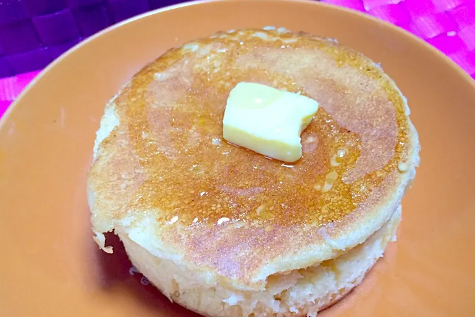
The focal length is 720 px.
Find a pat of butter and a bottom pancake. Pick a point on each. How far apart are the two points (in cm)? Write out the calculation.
Pat of butter: at (267, 120), depth ≈ 26.8 cm
Bottom pancake: at (278, 287), depth ≈ 26.5 cm
Difference across the image ≈ 6.2 cm
Depth difference = 26.8 - 26.5 = 0.3 cm
Distance = √(difference across the image² + depth difference²) = √(6.2² + 0.3²) = 6.2 cm
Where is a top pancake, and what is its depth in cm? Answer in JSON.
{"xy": [241, 185], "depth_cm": 26.6}
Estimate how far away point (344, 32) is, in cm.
33.2
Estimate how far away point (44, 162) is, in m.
0.31
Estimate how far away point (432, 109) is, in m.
0.31
